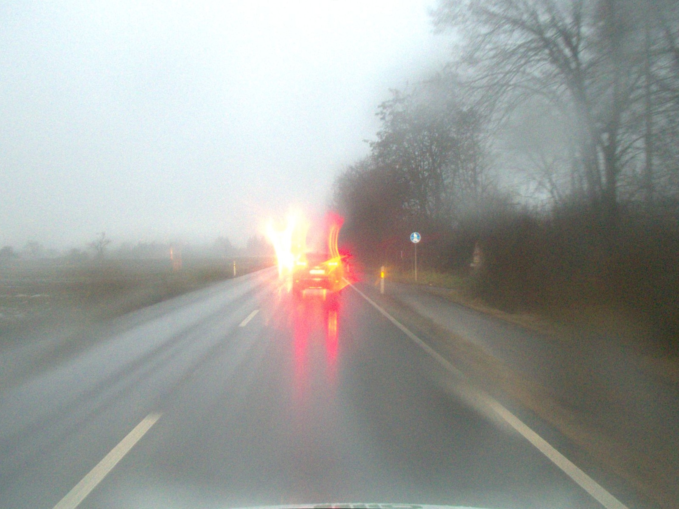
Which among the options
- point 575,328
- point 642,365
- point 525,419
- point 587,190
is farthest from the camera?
point 587,190

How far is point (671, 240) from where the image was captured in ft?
43.1

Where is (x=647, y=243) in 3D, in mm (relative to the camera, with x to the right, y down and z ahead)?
(5988, -210, 13377)

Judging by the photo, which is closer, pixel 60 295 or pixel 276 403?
pixel 276 403

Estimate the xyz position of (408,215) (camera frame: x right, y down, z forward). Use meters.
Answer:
(4.18, -2.24, 41.46)

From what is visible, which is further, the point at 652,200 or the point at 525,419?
the point at 652,200

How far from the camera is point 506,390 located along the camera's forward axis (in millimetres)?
8298

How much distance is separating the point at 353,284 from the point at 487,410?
16453 mm

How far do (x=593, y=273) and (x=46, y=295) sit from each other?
35563mm

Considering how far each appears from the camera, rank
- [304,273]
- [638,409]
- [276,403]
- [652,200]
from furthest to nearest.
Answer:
[304,273]
[652,200]
[638,409]
[276,403]

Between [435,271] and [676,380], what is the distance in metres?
34.5

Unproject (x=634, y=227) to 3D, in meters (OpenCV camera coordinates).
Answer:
(5.98, -0.52, 13.94)

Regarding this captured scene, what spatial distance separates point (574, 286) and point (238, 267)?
35680 millimetres

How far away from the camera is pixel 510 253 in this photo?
2618 cm

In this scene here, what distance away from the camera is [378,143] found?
48.6 meters

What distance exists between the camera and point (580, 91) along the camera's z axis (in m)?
26.0

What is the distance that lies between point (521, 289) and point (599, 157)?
22.9 ft

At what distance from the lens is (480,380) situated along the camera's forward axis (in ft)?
26.9

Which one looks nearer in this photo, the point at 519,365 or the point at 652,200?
the point at 519,365

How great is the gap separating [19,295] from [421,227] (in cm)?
2513

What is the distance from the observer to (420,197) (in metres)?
41.4

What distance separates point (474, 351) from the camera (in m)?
12.1

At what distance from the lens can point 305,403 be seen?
7121mm
